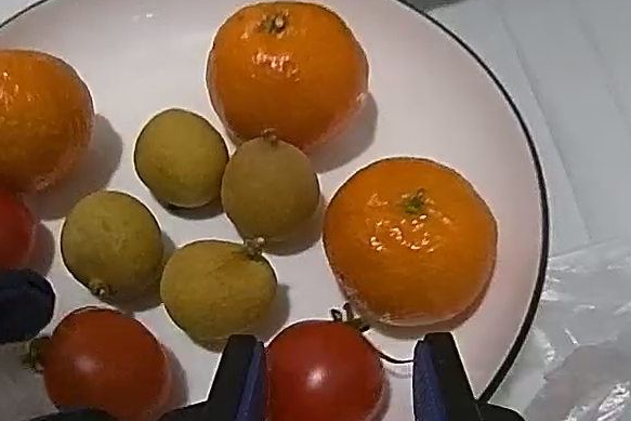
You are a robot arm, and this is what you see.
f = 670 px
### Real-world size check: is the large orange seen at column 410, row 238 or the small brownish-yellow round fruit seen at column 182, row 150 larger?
the large orange

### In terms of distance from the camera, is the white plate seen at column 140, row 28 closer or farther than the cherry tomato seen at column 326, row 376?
farther

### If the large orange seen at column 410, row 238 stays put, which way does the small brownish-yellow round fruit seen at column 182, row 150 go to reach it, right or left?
right

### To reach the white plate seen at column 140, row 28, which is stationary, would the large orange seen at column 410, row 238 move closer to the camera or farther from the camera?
farther

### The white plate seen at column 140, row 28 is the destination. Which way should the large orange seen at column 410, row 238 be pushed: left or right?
left

